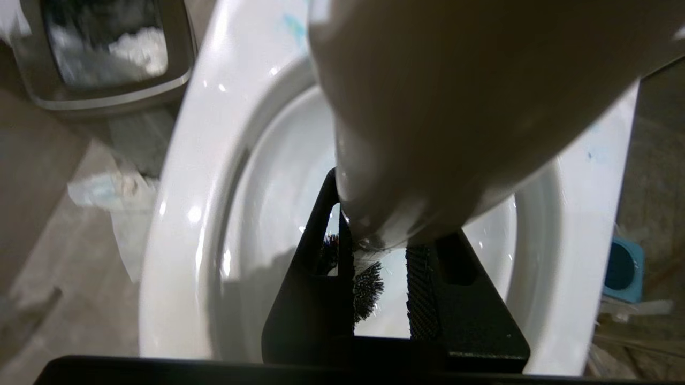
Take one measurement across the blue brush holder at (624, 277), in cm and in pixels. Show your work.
True size ~ 10.3 cm
Opposite edges: (620, 301), (631, 241)
Size in pixels = sqrt((631 - 620)**2 + (301 - 241)**2) = 61 px
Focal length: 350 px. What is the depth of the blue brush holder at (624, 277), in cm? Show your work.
Depth = focal length * true size / size in pixels = 350 * 10.3 / 61 = 59.1 cm
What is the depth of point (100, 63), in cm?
43.6
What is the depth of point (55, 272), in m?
0.60
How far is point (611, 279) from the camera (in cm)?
57.2
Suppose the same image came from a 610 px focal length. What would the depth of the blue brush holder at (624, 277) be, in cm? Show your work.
Depth = focal length * true size / size in pixels = 610 * 10.3 / 61 = 103.0 cm
